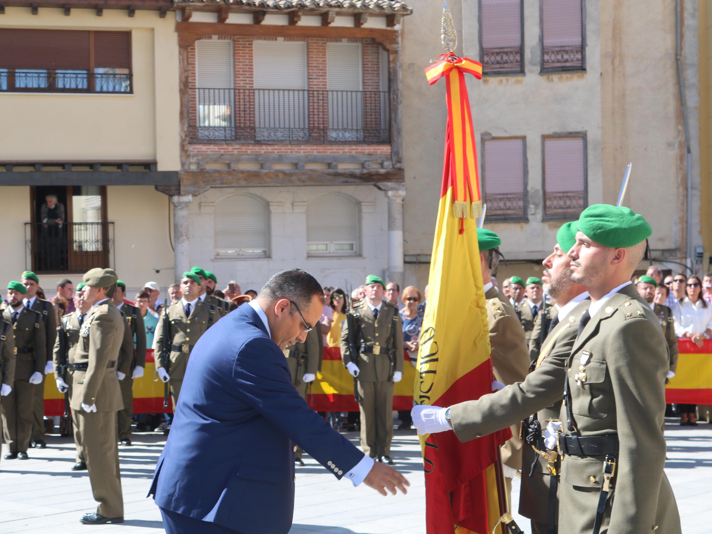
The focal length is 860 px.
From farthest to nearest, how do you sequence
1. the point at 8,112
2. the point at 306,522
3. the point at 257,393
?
1. the point at 8,112
2. the point at 306,522
3. the point at 257,393

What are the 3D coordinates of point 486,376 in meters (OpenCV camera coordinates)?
(0.74, 0.63, 4.91)

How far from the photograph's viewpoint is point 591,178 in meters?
21.0

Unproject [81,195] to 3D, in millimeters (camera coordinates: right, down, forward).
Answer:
(-6541, -1702, 20445)

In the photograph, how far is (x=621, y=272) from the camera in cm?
352

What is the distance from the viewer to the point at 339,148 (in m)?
20.2

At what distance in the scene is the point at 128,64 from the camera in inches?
782

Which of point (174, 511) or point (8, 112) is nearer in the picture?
point (174, 511)

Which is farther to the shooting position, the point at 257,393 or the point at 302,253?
the point at 302,253

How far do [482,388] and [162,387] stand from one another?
8.02 m

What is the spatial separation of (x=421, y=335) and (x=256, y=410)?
173 centimetres

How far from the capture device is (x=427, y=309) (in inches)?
203

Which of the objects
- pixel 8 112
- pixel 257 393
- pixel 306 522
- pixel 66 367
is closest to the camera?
pixel 257 393

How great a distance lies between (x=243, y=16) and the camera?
64.7 feet

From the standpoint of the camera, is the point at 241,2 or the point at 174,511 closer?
the point at 174,511

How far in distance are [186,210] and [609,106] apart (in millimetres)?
10659

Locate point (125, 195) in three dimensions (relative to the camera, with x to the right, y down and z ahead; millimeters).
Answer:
(-5467, -1690, 20384)

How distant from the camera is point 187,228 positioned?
19831mm

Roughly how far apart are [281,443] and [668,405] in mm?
11337

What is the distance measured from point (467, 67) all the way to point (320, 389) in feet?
25.1

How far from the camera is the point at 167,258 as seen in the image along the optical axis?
802 inches

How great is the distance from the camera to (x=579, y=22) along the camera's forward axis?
68.9 ft

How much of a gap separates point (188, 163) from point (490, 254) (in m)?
15.1
